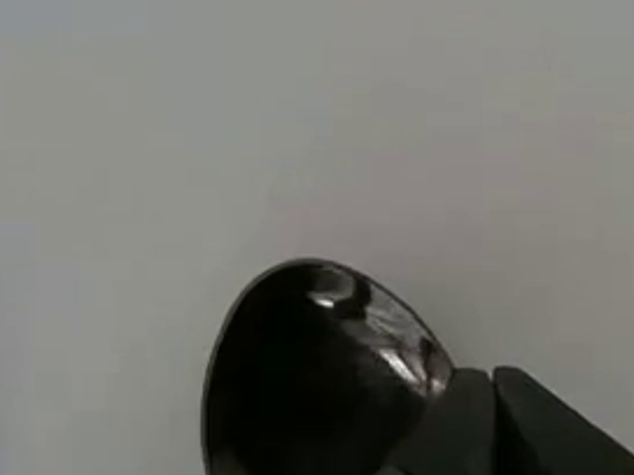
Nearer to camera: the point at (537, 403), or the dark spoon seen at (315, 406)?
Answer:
the point at (537, 403)
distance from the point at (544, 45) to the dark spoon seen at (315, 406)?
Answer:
74 mm
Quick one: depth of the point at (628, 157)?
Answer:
124 mm
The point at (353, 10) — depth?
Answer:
136 mm
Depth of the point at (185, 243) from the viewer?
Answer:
141 mm
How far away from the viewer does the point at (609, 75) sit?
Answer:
126 mm
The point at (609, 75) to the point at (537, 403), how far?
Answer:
66 mm
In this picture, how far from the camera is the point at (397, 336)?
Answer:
133 mm
